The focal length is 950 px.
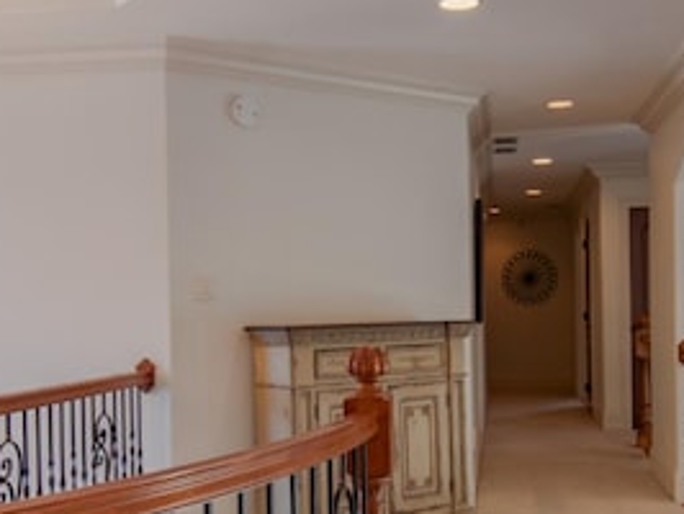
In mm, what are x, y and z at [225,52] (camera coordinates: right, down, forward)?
(-564, -985, 4706)

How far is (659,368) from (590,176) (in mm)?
3502

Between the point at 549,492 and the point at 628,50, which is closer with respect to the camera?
the point at 628,50

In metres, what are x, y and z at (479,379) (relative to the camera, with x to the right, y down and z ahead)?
(1.17, 1.04, 7.98)

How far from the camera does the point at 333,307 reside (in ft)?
16.9

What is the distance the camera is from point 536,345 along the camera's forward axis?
40.9 ft

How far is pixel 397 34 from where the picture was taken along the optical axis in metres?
4.47

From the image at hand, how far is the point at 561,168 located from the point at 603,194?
52cm

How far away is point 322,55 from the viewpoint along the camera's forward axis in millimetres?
4812

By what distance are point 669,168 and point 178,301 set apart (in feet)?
10.3

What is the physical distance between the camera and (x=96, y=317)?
15.2ft

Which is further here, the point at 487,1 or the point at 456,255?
the point at 456,255

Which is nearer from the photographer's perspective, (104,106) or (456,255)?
(104,106)

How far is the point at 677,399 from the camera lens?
5.56 metres

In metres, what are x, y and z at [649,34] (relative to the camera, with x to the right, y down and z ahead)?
(1.45, -1.04, 4.49)

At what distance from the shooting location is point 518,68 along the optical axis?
5.10 m

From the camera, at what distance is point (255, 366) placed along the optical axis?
15.8ft

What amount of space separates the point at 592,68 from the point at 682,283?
4.90ft

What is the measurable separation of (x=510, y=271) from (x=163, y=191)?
8583 mm

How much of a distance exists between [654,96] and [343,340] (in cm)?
262

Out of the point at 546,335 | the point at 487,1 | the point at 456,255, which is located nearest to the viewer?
the point at 487,1

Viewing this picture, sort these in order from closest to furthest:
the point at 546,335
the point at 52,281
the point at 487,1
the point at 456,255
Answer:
the point at 487,1, the point at 52,281, the point at 456,255, the point at 546,335

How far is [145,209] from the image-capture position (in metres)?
4.63
